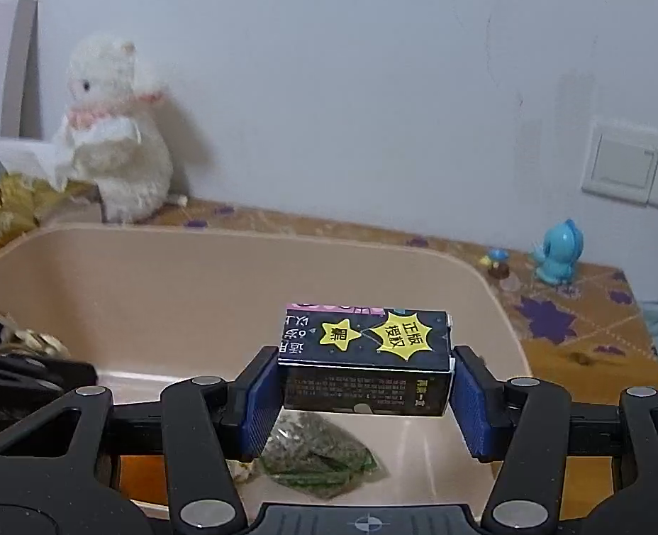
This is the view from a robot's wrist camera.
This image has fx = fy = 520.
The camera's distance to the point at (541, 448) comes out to 0.07 m.
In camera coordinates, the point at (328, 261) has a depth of 0.33 m.
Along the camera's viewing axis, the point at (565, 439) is 0.07 m out.
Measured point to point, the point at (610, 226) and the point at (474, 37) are 0.28 m apart.
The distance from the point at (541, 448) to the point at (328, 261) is 0.26 m.
